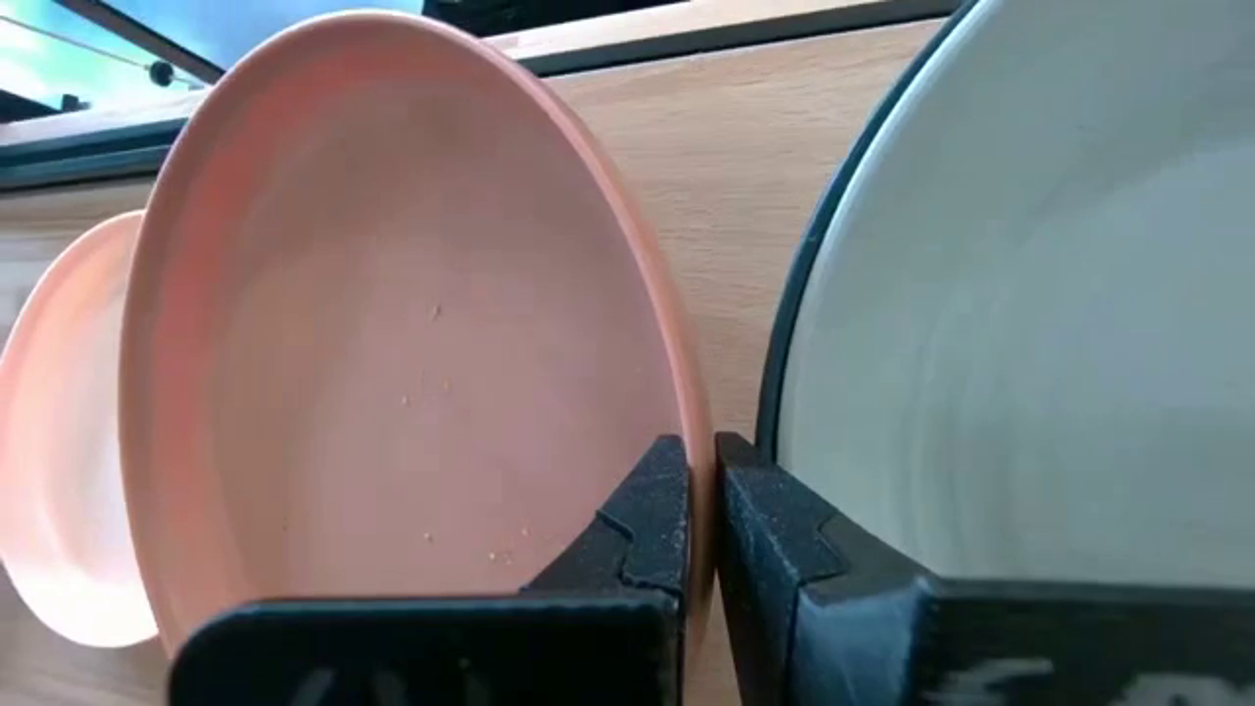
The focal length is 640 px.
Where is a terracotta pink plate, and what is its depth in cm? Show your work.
Position in the image: (67, 552)
Edges: (65, 252), (80, 642)
Apparent size = √((80 − 65)² + (642 − 252)²) = 390 px
True size ≈ 18.0 cm
Distance = focal length × true size / apparent size = 640 × 18.0 / 390 = 29.5 cm
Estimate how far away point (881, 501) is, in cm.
10.8
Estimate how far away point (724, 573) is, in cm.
8.9
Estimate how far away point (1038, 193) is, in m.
0.101
